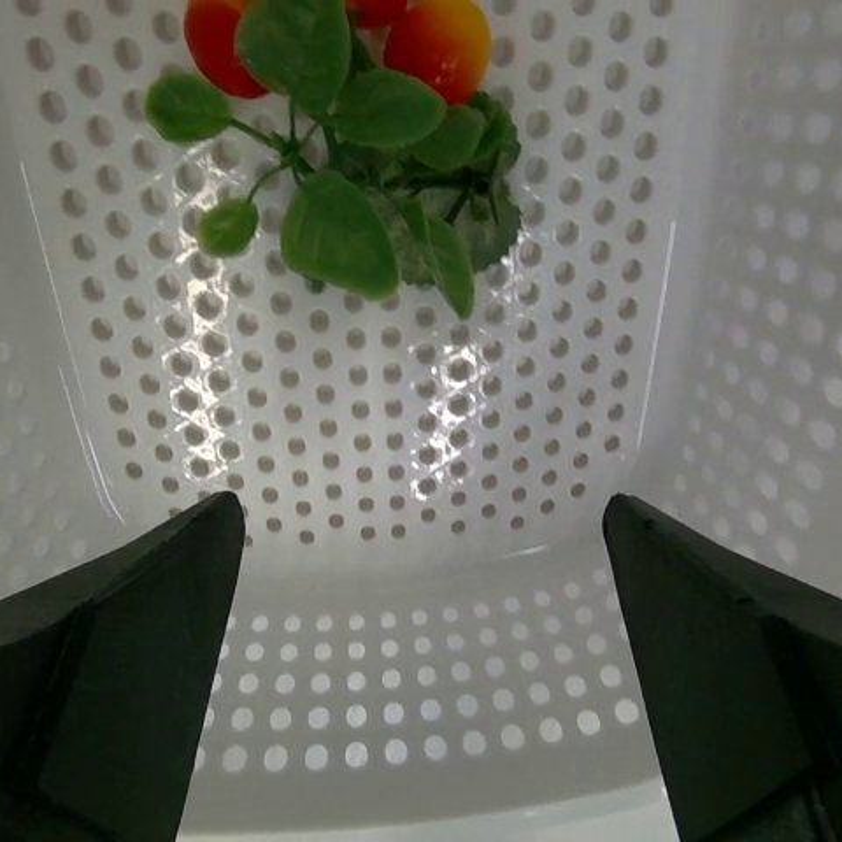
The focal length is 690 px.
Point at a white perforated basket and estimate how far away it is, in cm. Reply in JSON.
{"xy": [753, 183], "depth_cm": 18.4}
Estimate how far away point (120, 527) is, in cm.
22.7
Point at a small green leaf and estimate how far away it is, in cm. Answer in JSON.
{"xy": [186, 109], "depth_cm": 16.9}
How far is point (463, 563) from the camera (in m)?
0.25
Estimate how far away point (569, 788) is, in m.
0.19
